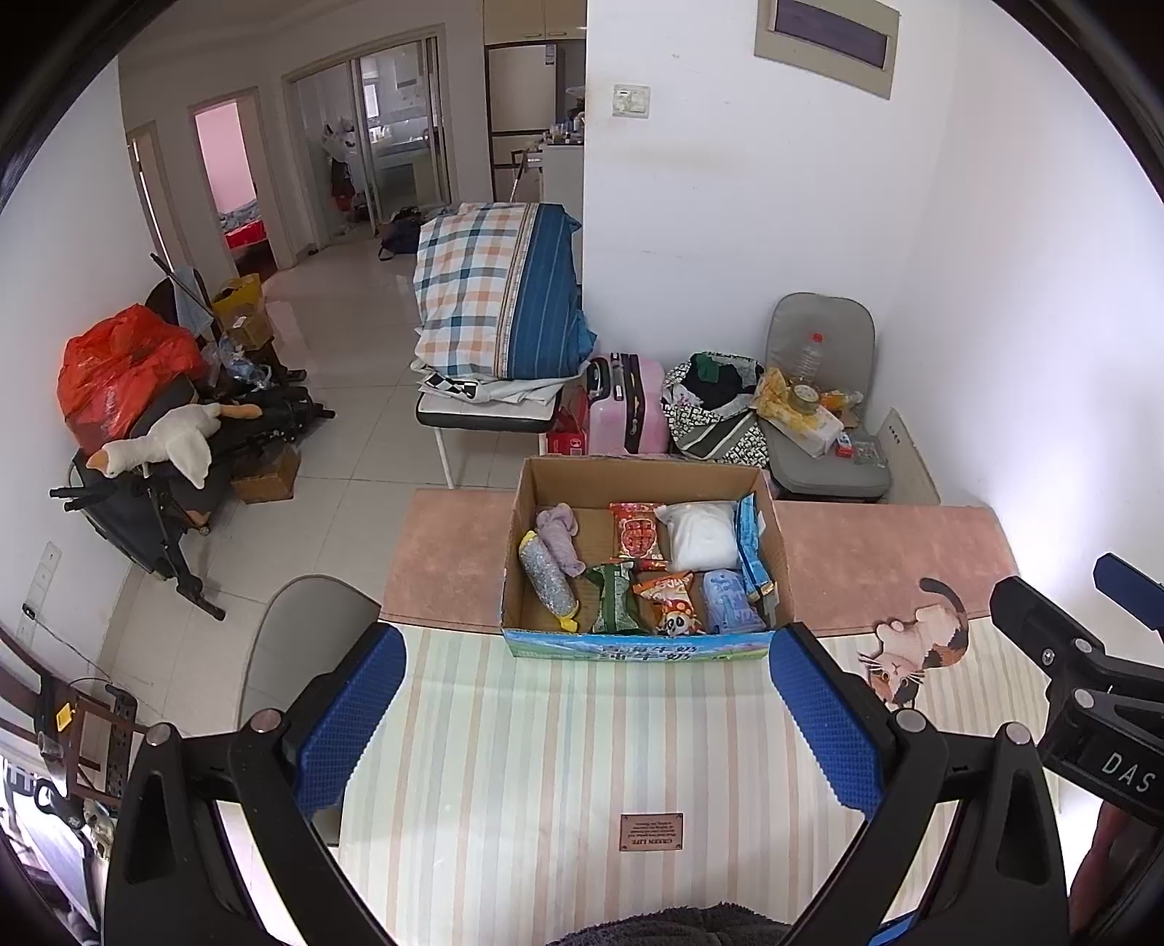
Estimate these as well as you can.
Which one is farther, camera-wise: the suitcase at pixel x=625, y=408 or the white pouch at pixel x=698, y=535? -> suitcase
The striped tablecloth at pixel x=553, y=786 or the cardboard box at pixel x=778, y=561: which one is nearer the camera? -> striped tablecloth
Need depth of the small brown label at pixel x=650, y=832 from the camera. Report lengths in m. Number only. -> 0.399
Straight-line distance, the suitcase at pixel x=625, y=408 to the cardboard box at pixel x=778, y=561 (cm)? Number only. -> 72.3
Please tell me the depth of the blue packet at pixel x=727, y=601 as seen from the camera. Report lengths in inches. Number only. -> 21.0
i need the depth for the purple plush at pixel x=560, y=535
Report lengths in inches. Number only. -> 23.3
